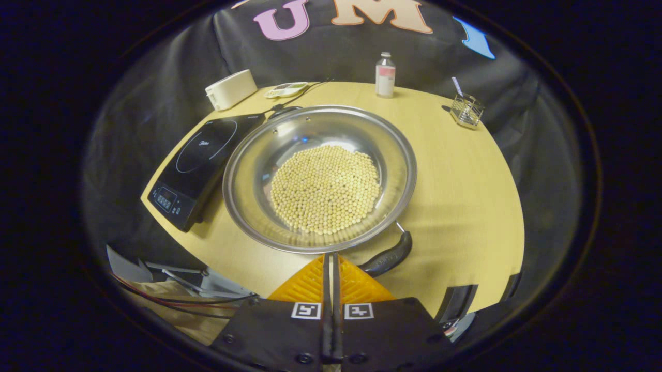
1. Which of these two is further from the camera: the pot at (319, 178), the black handle at (388, 257)?
[1] the pot
[2] the black handle
[1] the pot
2. depth of the spot at (457, 142)
[1] 67.9 centimetres
[2] 7.1 centimetres
[3] 15.1 centimetres
[4] 32.1 centimetres
[4] 32.1 centimetres
3. Quick one: depth of the spot at (414, 247)?
[1] 20.5 centimetres
[2] 14.6 centimetres
[1] 20.5 centimetres
4. Find the distance between the spot at (402, 206) and the camera.
[1] 17.3 centimetres
[2] 8.8 centimetres
[1] 17.3 centimetres
5. If you measured from the camera, would the spot at (446, 203) or the spot at (331, 80) be closer?
[1] the spot at (331, 80)
[2] the spot at (446, 203)
[2] the spot at (446, 203)
